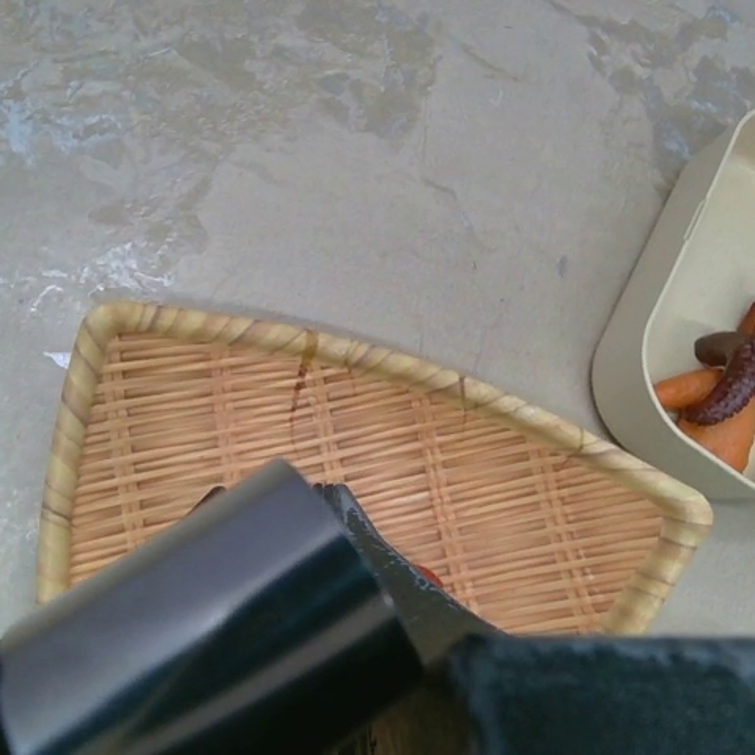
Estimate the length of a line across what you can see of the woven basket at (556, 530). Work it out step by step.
Real size ≈ 22.0 cm
Edges: (50, 450), (697, 492)
Size in pixels = sqrt((697 - 50)^2 + (492 - 450)^2) = 648 px
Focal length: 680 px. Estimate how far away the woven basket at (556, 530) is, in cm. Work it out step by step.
Distance = focal length * real size / size in pixels = 680 * 22.0 / 648 = 23.1 cm
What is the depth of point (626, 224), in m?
0.338
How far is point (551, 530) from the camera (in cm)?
24.5
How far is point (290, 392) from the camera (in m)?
0.245
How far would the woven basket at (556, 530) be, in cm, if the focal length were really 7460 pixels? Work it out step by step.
Distance = focal length * real size / size in pixels = 7460 * 22.0 / 648 = 253.3 cm
